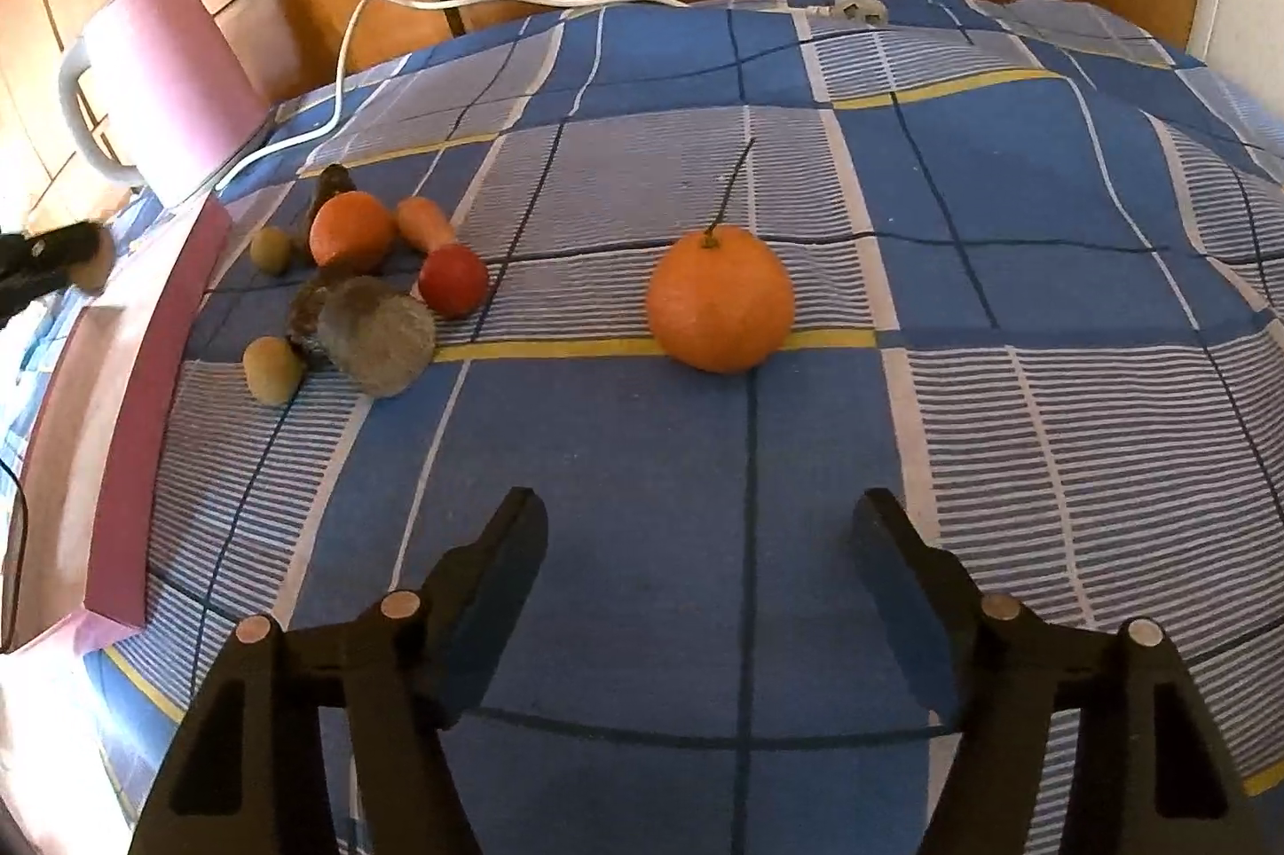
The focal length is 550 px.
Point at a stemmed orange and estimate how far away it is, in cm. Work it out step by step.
Position in the image: (719, 296)
Edges: (648, 282), (770, 249)
Span in pixels = √((770 − 648)² + (282 − 249)²) = 126 px
Actual span ≈ 3.4 cm
Depth = focal length × actual span / span in pixels = 550 × 3.4 / 126 = 14.8 cm
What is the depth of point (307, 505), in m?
0.136
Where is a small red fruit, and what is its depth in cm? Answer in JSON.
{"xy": [452, 279], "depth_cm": 17.3}
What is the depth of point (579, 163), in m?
0.240
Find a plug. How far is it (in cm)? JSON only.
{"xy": [856, 11], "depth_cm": 29.6}
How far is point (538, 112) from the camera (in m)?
0.283
